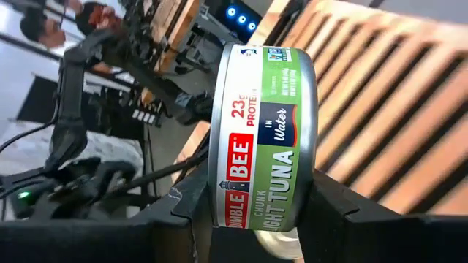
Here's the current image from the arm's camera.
The span of the can at (x=264, y=120) from edge to edge is 1.4 inches.
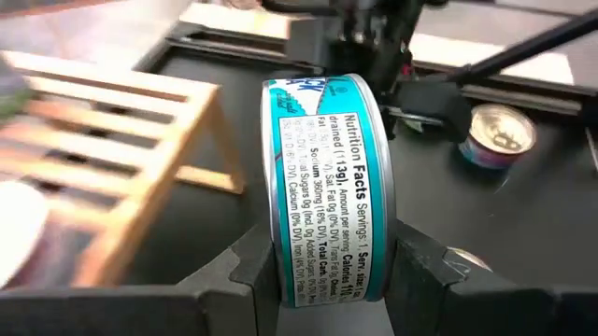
The span of the silver-lidded tuna can at (x=327, y=155) from edge to edge is 1.3 inches.
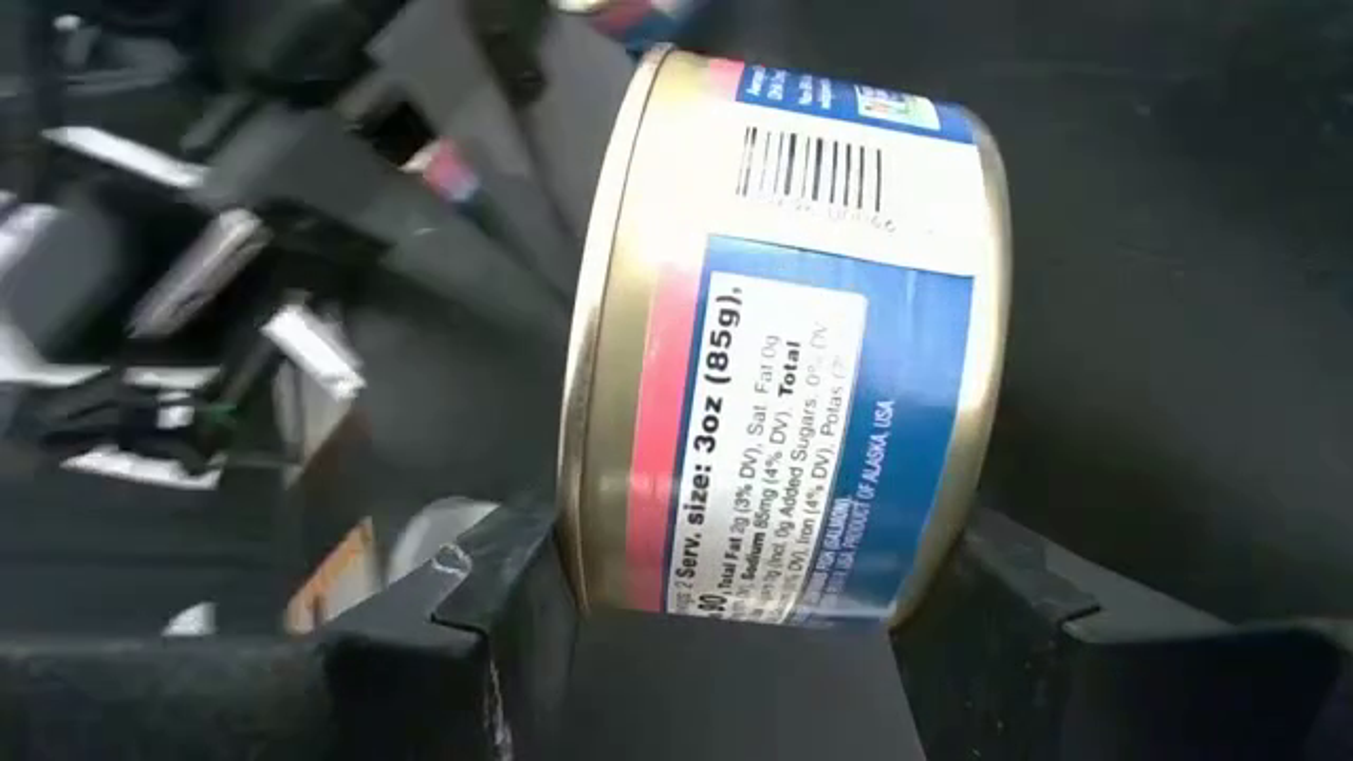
The span of the blue-and-red labelled can at (x=787, y=349) from edge to edge is 1.8 inches.
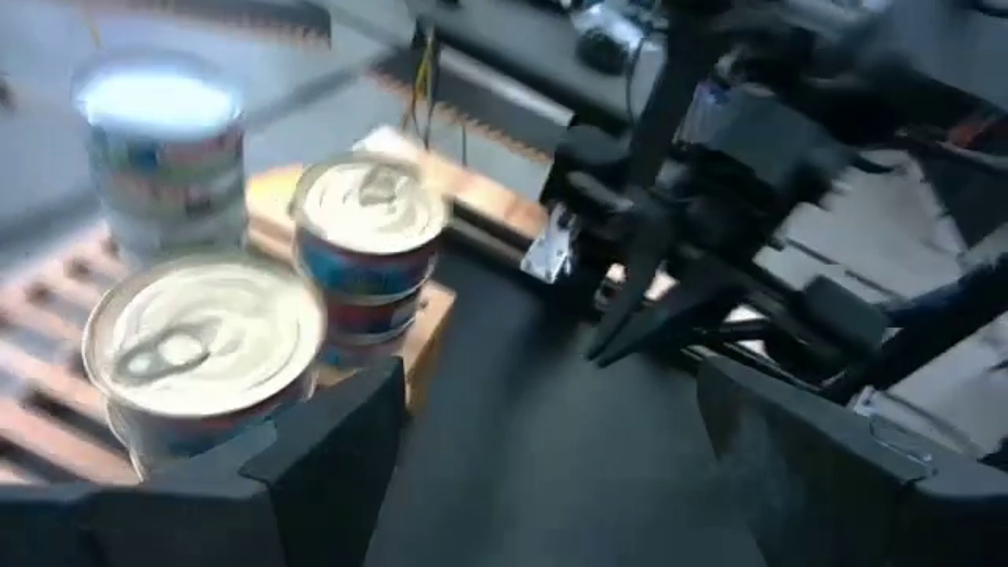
The span of the canned seafood at (x=369, y=213) from edge to edge is 3.0 inches.
